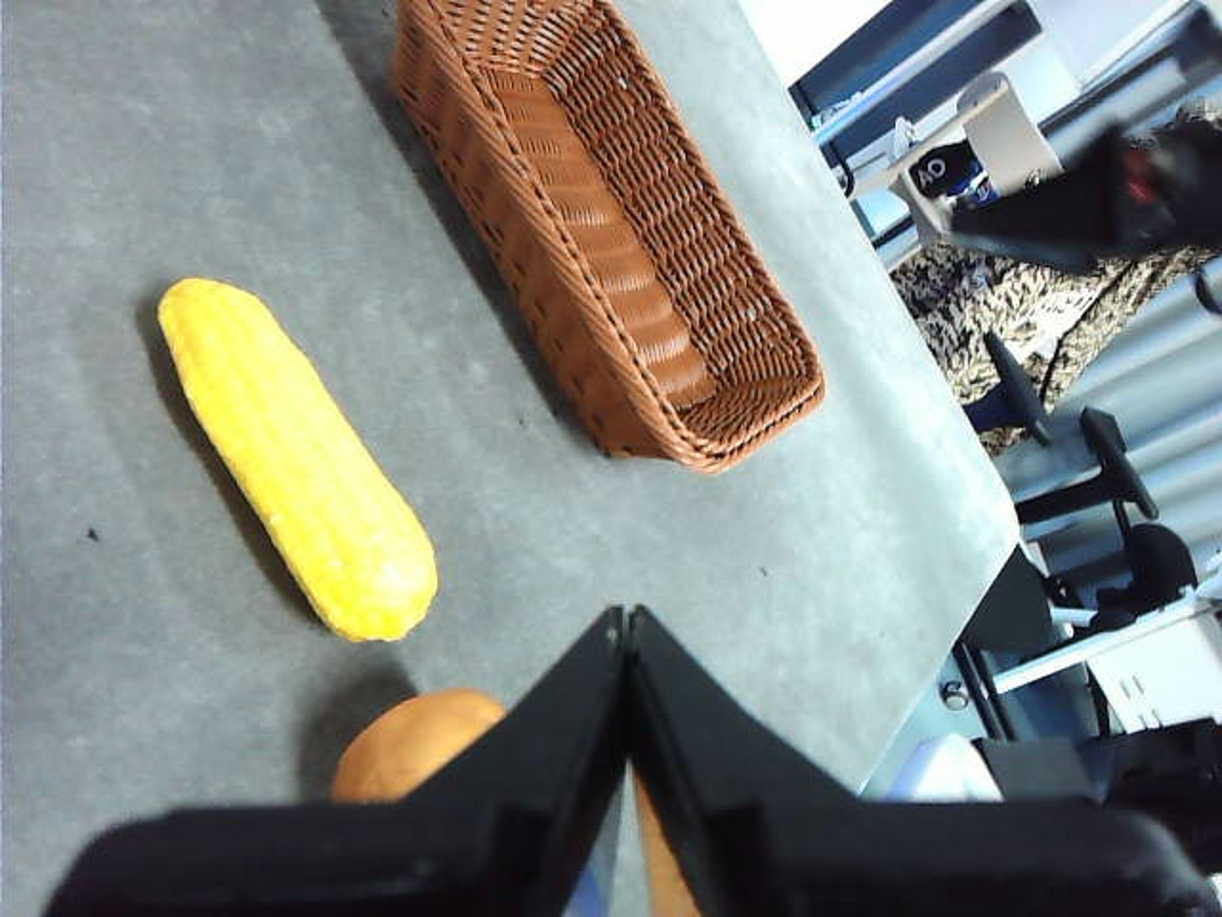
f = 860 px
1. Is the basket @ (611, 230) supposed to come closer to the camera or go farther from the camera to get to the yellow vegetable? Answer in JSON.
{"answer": "closer"}
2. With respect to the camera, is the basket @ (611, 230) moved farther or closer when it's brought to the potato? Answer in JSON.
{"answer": "closer"}
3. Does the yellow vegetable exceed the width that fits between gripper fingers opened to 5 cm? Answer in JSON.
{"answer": false}
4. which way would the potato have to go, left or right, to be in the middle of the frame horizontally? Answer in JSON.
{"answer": "right"}
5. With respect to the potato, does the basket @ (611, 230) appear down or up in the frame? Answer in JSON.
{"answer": "up"}
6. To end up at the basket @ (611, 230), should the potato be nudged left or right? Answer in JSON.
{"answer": "right"}
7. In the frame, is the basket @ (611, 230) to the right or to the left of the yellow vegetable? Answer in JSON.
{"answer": "right"}
